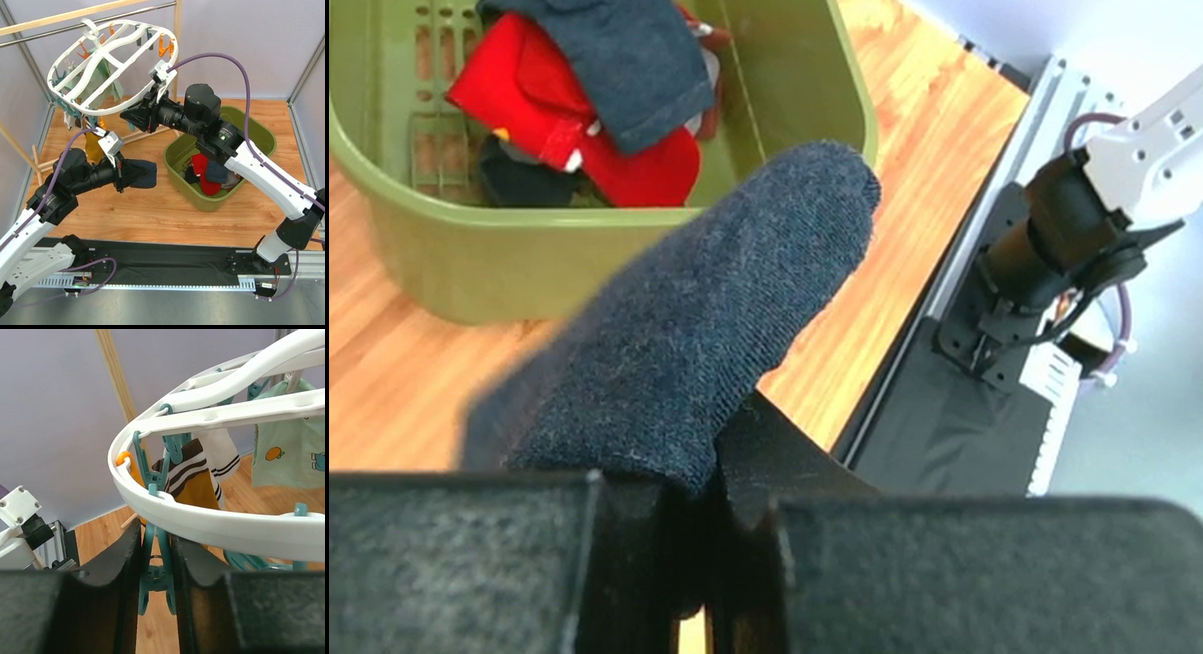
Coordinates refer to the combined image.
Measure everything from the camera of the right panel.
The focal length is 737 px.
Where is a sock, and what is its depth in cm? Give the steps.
Pixel: (692, 310)
Edge pixels: (623, 269), (741, 402)
Size in pixels = √((741 − 623)² + (402 − 269)²) = 178 px
Real size ≈ 2.4 cm
Depth = focal length × real size ÷ size in pixels = 737 × 2.4 ÷ 178 = 9.9 cm
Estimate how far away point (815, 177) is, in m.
0.10
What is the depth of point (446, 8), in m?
0.53
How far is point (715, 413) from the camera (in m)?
0.09
